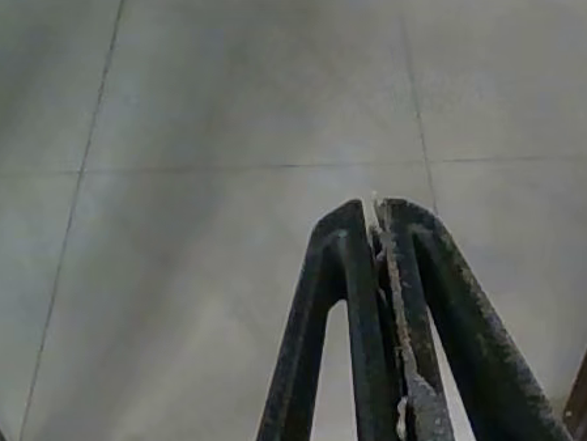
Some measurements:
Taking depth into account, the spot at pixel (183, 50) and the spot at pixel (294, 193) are forty-three centimetres apart.
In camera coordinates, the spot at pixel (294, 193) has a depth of one hundred thirty-four centimetres.
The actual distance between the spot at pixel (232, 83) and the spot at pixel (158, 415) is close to sixty-seven centimetres.
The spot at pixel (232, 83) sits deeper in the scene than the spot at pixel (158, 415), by forty-three centimetres.
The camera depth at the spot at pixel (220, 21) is one hundred sixty-five centimetres.
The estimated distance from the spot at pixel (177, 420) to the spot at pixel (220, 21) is eighty-five centimetres.
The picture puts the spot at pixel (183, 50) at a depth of one hundred sixty centimetres.
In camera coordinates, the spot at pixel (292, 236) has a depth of one hundred twenty-eight centimetres.
